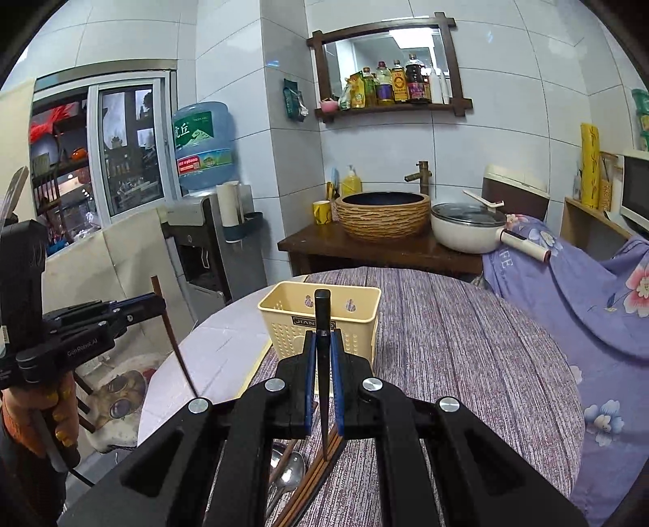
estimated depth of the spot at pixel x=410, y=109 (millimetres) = 899
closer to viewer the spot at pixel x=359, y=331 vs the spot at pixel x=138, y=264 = spot at pixel x=359, y=331
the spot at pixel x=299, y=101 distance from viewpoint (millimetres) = 916
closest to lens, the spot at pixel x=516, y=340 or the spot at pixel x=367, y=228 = spot at pixel x=516, y=340
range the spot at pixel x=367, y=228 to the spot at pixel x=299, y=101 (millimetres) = 663
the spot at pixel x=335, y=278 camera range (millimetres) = 662
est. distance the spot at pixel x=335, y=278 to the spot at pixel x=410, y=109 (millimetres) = 863
